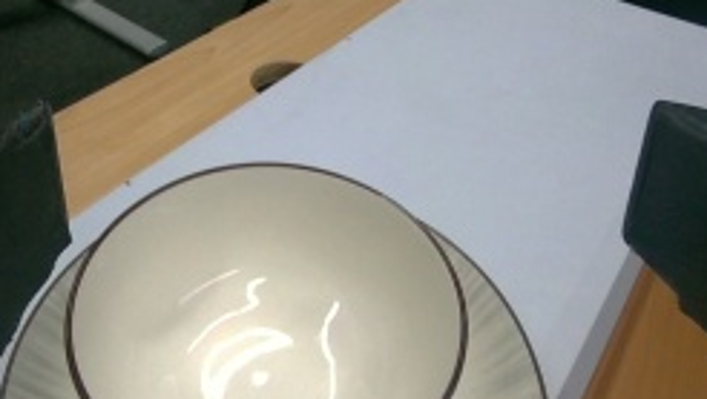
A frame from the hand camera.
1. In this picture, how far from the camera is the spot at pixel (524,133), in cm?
38.0 centimeters
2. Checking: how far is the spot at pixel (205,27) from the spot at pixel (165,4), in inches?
7.6 inches
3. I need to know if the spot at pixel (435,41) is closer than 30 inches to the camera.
yes
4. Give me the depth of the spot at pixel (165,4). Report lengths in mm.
1809 millimeters
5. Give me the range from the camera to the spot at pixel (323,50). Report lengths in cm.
46.1 centimeters
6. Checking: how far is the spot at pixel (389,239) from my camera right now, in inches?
8.7 inches
